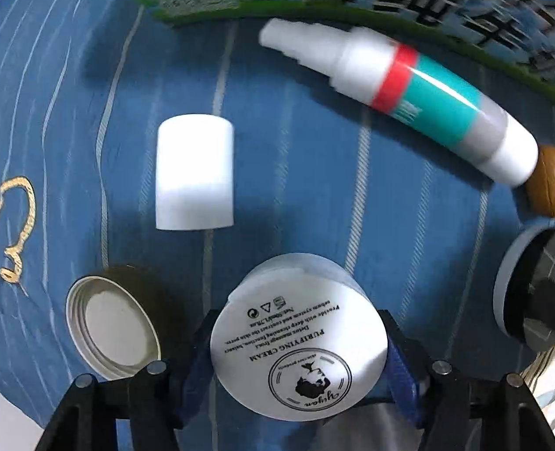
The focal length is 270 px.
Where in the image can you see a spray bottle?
(404, 98)

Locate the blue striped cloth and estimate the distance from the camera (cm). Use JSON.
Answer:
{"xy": [295, 164], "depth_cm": 13.5}

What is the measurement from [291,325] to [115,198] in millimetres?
134

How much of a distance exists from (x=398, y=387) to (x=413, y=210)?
0.305 ft

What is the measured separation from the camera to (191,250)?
0.478 feet

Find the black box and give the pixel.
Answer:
[531, 282]

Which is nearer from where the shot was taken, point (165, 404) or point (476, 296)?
point (165, 404)

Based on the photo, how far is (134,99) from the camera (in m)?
0.14

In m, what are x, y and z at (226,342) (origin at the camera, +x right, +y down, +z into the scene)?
(-0.018, 0.039, 0.083)

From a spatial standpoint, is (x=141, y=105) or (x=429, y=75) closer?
(x=429, y=75)

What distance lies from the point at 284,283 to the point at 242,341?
2.4cm

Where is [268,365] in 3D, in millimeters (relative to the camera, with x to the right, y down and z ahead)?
(-4, 47, 81)

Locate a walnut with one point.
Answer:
[551,184]

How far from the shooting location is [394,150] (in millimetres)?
130

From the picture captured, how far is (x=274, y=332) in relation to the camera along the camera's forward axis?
0.267 ft

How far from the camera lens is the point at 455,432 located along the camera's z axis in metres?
0.04

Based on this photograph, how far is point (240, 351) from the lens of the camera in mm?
82

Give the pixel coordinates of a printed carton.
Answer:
(469, 10)

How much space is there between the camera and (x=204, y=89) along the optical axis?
0.13 metres

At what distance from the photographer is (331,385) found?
0.08 meters

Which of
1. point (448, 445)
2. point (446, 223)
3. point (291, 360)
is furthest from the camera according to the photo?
point (446, 223)

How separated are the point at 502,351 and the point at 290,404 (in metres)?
0.17

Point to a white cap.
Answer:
(195, 173)
